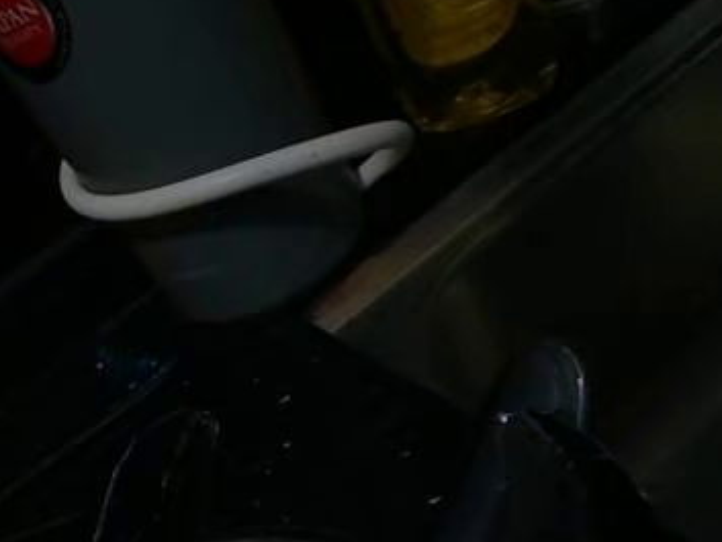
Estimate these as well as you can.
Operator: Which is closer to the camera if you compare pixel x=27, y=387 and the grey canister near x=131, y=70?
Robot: grey canister near x=131, y=70
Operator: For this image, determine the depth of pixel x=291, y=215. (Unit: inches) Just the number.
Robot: 14.0
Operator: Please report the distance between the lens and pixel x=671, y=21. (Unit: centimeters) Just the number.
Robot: 45.4
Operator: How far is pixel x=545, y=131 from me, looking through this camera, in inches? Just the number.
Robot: 16.7
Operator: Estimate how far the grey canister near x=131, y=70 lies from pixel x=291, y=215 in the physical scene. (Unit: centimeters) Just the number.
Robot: 8.7
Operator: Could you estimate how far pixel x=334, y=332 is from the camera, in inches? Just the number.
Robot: 14.1
